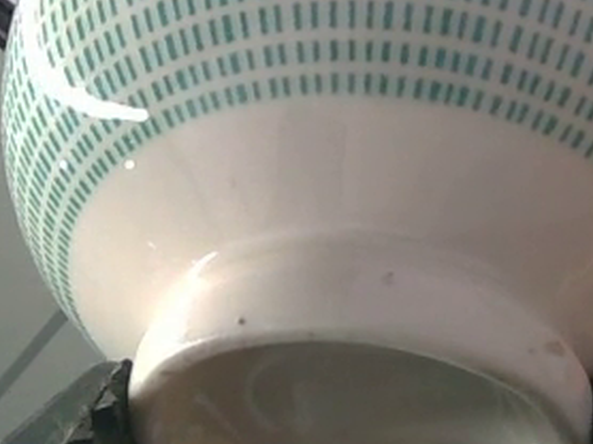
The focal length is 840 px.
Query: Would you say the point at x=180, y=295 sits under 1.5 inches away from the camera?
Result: No.
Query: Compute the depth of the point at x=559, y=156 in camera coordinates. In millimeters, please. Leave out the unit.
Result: 81
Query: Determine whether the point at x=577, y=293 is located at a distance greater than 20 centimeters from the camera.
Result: No.
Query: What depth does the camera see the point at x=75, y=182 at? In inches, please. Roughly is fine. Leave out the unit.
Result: 4
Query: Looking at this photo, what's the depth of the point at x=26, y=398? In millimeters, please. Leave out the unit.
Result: 1161
